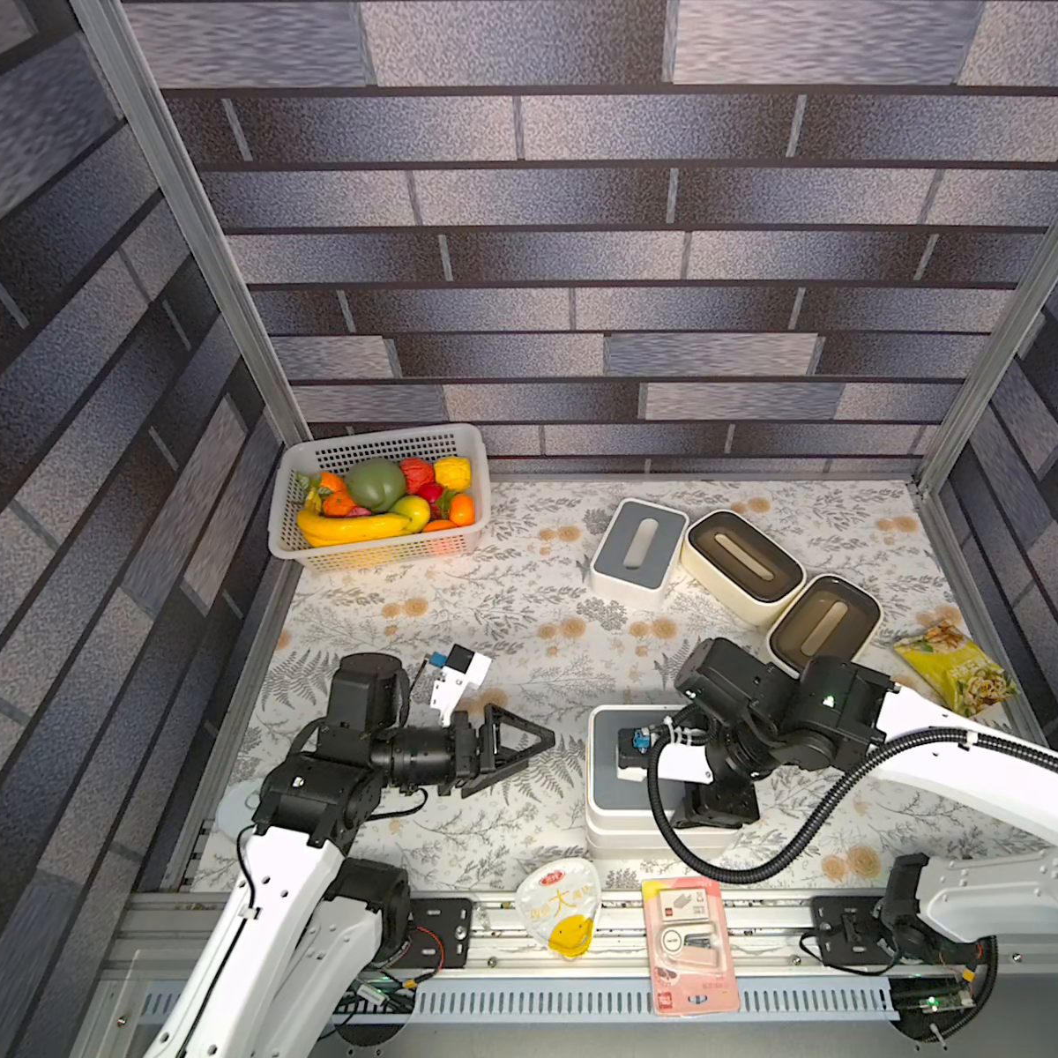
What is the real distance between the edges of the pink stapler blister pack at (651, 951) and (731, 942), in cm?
9.6
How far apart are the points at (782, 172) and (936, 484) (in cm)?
69.7
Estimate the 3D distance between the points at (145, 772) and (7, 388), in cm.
47.7
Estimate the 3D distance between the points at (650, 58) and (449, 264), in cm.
37.5
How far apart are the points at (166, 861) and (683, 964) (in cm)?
67.9
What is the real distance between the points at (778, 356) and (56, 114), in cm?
97.6
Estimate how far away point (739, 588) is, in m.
0.994
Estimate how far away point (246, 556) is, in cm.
102.9
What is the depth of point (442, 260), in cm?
94.7
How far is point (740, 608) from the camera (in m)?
1.006
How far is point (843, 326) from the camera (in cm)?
103.8
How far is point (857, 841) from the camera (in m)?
0.823
